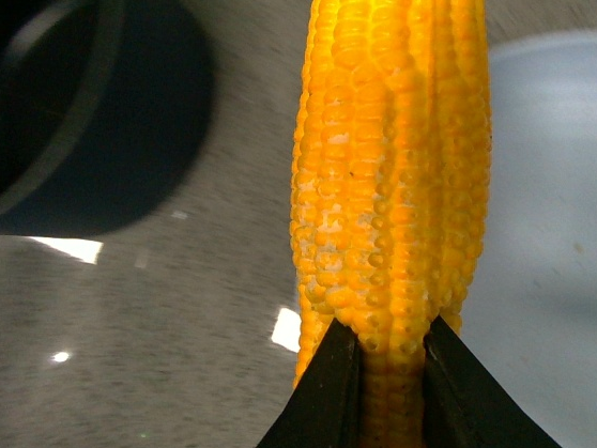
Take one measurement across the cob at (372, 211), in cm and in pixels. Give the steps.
Actual size ≈ 4.4 cm
Opposite edges: (291, 209), (485, 216)
Size in pixels = √((485 - 291)² + (216 - 209)²) = 194 px
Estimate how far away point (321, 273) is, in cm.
8.8
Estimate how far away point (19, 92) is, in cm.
27.4
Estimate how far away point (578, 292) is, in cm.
17.9
